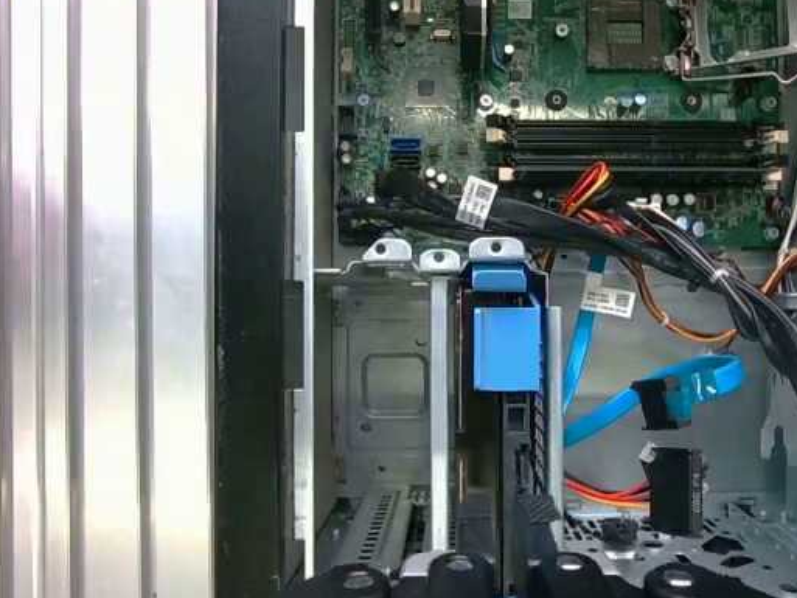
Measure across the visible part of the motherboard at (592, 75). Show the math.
Physical size: about 24.0 cm
Edges: (339, 73), (779, 77)
Apparent size = sqrt((779 - 339)^2 + (77 - 73)^2) = 440 px
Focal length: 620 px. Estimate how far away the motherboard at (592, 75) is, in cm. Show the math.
Distance from the camera = focal length * physical size / apparent size = 620 * 24.0 / 440 = 33.8 cm
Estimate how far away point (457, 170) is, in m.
0.334
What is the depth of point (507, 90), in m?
0.336
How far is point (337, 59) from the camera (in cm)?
33.4
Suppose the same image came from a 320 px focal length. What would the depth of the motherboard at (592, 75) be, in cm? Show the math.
Distance from the camera = focal length * physical size / apparent size = 320 * 24.0 / 440 = 17.5 cm
